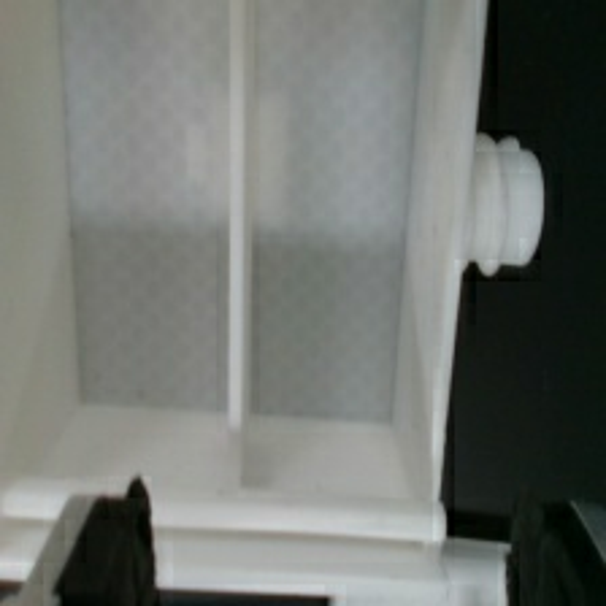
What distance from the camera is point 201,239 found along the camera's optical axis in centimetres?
15.9

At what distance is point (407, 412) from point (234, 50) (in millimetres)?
94

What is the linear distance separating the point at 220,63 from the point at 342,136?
4.5cm

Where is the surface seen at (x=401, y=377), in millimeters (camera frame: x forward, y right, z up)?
(166, 37, -17)

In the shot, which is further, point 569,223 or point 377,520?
point 569,223

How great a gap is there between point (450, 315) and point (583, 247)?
8.1cm

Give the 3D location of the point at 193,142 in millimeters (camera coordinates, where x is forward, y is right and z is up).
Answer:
(152, -41, 31)

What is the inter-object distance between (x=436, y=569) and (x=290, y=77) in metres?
0.102

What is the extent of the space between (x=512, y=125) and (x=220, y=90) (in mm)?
107

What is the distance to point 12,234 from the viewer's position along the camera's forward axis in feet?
0.398

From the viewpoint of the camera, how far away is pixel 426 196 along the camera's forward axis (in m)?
0.144

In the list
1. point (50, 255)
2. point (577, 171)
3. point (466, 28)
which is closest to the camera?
point (466, 28)

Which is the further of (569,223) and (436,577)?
(569,223)

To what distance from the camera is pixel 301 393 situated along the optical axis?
172 millimetres

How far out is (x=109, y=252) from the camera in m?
0.157

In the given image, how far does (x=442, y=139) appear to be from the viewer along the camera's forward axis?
0.130 meters

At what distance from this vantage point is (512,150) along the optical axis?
13.3 cm

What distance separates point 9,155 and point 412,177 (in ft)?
0.420

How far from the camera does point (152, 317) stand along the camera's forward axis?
16.2 cm

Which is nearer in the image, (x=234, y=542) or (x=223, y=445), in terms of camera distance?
(x=234, y=542)

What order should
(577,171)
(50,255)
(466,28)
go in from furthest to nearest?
(577,171), (50,255), (466,28)

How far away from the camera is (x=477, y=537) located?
188 millimetres

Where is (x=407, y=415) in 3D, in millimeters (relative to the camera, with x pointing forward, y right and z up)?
(157, 37, -24)
